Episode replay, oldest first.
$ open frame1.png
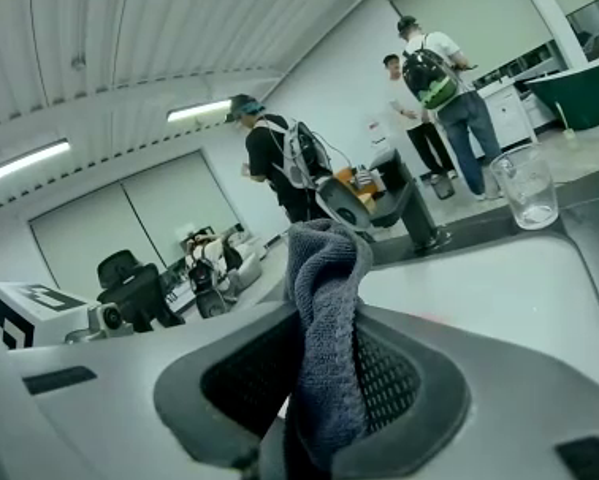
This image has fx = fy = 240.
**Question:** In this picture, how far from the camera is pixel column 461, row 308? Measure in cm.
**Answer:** 25 cm.

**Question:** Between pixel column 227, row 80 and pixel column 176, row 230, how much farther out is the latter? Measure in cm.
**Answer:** 134 cm.

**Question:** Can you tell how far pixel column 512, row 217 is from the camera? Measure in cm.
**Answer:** 30 cm.

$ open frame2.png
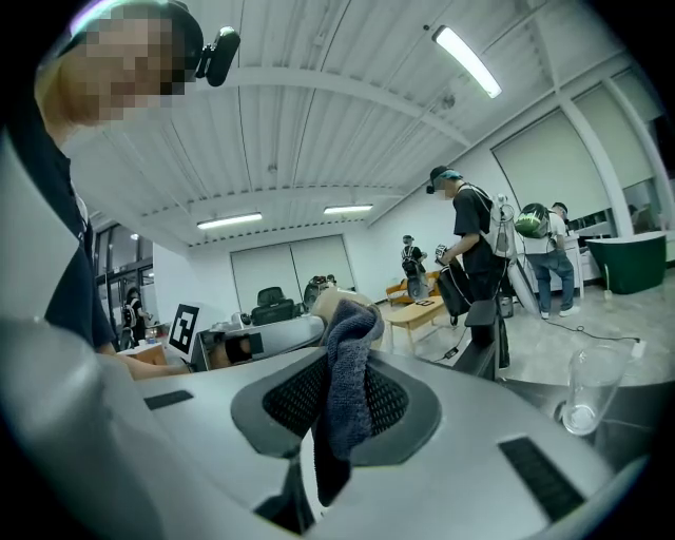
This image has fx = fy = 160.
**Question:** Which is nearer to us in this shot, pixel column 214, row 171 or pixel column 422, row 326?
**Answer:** Pixel column 214, row 171.

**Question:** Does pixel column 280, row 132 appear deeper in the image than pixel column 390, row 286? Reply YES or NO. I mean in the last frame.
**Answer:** NO.

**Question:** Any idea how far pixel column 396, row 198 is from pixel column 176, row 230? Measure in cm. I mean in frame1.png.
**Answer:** 450 cm.

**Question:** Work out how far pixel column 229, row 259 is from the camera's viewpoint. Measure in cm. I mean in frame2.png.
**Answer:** 374 cm.

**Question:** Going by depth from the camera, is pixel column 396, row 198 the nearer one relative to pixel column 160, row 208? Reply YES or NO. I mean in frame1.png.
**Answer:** YES.

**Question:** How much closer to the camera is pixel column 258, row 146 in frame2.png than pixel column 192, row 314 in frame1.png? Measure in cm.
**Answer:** 211 cm.

